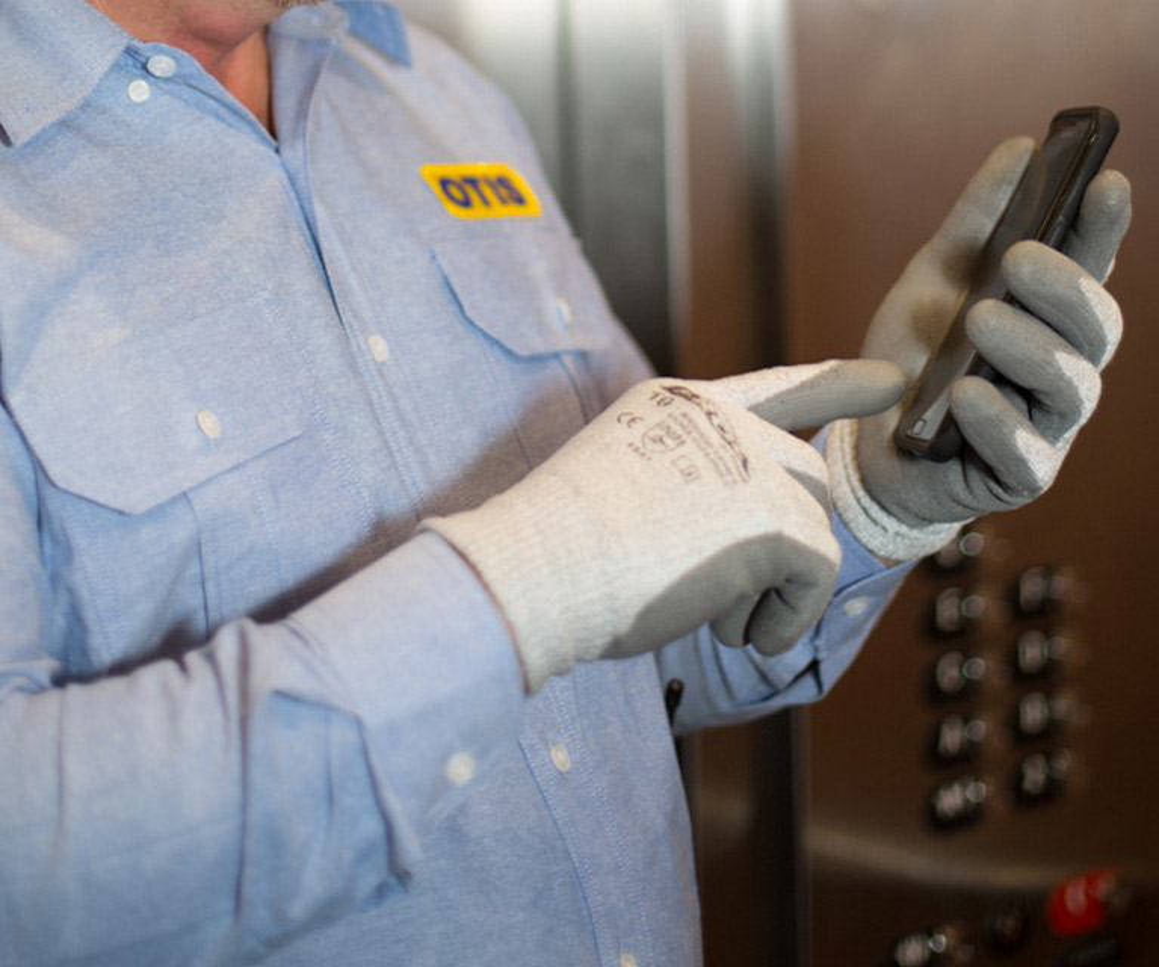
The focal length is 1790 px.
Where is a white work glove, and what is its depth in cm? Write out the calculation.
Position in the image: (673, 520)
Endpoints: (500, 602), (899, 393)
Apparent span = sqrt((899 - 500)**2 + (602 - 393)**2) = 450 px
Real span ~ 18.5 cm
Distance = focal length * real span / apparent span = 1790 * 18.5 / 450 = 73.6 cm
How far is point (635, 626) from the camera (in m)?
0.72
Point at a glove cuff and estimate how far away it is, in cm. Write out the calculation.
Position in the image: (538, 571)
Endpoints: (502, 493), (581, 659)
Apparent span = sqrt((581 - 502)**2 + (659 - 493)**2) = 184 px
Real span ~ 7.3 cm
Distance = focal length * real span / apparent span = 1790 * 7.3 / 184 = 71.0 cm
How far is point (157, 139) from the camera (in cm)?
82.1
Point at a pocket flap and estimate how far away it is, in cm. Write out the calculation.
Position in the image: (162, 404)
Endpoints: (29, 443), (298, 367)
Apparent span = sqrt((298 - 29)**2 + (443 - 367)**2) = 280 px
Real span ~ 12.1 cm
Distance = focal length * real span / apparent span = 1790 * 12.1 / 280 = 77.4 cm
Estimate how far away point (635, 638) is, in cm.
72.4
